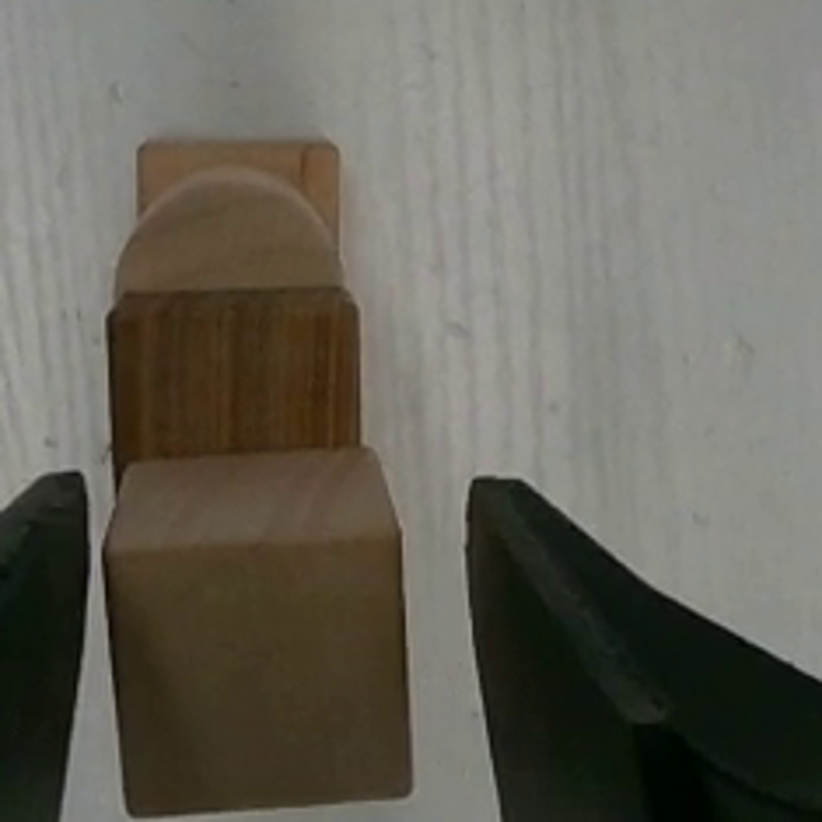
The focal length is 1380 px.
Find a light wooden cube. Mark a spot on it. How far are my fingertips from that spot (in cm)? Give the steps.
Where the fingertips would meet: pixel (291, 470), depth ≈ 14.9 cm
Light wooden cube: pixel (257, 624), depth ≈ 13.4 cm
Ahead = object depth - fingertip depth = 13.4 - 14.9 = -1.5 cm
Right of the fingertips ≈ -0.3 cm
Down from the fingertips ≈ 1.3 cm
Distance = √(ahead² + right² + down²) = √((-1.5)² + (-0.3)² + 1.3²) = 2.0 cm
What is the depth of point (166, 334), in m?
0.162
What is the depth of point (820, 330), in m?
0.223
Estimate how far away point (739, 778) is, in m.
0.067
